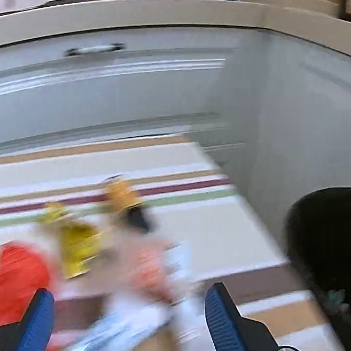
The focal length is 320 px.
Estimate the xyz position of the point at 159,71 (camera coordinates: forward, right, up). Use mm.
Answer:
(691, -32, 233)

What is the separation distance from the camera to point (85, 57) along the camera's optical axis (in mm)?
617

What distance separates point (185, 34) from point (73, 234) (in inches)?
22.21

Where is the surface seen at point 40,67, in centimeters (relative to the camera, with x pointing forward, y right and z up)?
(59.2, -26.6, 22.9)

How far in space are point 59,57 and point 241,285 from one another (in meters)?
0.566

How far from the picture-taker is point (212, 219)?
0.284m

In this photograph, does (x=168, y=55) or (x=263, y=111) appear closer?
(x=168, y=55)

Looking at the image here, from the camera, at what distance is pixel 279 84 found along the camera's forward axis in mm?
730

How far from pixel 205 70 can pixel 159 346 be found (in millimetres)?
656

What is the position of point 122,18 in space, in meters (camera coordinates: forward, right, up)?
(0.588, -0.095, 0.319)

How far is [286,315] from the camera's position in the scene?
0.653 feet

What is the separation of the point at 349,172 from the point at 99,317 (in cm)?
55.1

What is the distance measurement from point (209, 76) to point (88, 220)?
0.558m

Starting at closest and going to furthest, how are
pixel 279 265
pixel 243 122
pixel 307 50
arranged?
1. pixel 279 265
2. pixel 307 50
3. pixel 243 122

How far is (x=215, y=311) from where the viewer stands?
0.107 metres

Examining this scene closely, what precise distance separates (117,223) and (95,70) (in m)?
0.463

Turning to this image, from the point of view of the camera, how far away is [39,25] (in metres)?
0.536

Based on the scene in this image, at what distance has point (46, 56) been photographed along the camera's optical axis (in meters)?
0.583

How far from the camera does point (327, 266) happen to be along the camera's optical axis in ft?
1.632

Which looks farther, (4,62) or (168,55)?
(168,55)

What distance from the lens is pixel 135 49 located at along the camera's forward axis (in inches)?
25.33

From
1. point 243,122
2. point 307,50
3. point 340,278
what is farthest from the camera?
point 243,122
